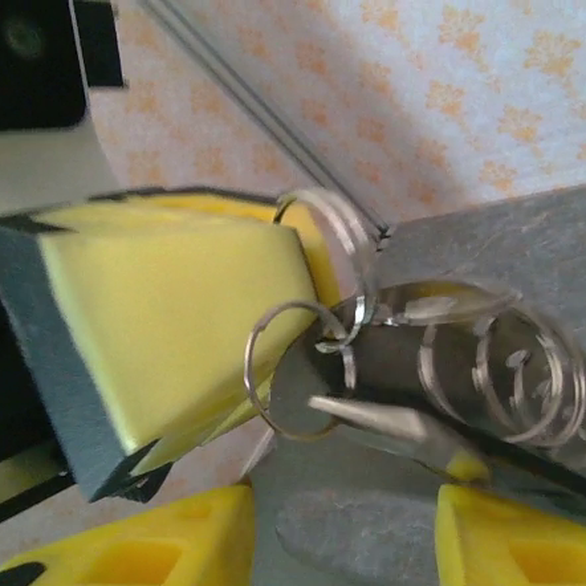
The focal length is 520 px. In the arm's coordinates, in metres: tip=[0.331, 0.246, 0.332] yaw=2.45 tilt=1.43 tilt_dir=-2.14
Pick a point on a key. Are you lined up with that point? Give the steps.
Key: at (393, 422)
Going straight down, the gripper lands at: (346, 508)
Gap right in the picture ≈ 0.024 m
Gap up in the picture ≈ -0.006 m (as if seen from straight overhead; perspective puts the point's pixel above the landing spot)
Picture right, in the arm's axes = (cos(yaw), sin(yaw)) = (cos(2.45), sin(2.45)) = (-0.770, 0.638)
Picture up, in the arm's axes = (-sin(yaw), cos(yaw)) = (-0.638, -0.770)
Move = gap right * picture right + gap up * picture up = 0.024 * (-0.770, 0.638) + (-0.006) * (-0.638, -0.770) = (-0.015, 0.020) m
Target = tip + move = (0.331, 0.246) + (-0.015, 0.020) = (0.316, 0.266) m
Length of the move = sqrt((-0.015)^2 + 0.020^2) = 0.025 m
Lined up (within 0.02 m)? 0.025 >= 0.02, so no
